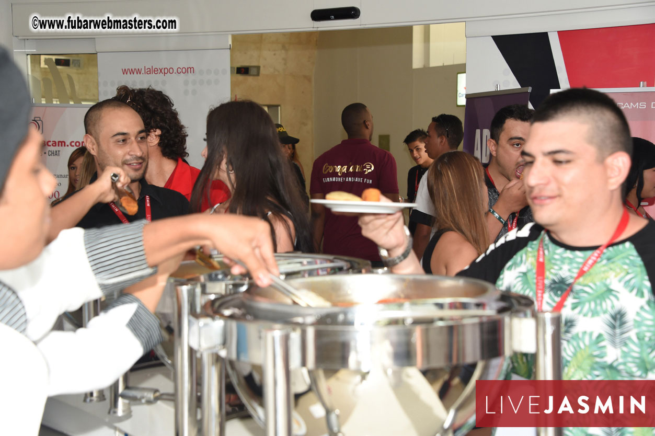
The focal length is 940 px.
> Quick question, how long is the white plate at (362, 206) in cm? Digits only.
16
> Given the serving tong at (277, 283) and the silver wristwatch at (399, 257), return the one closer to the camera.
serving tong
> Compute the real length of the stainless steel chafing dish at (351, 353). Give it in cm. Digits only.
47
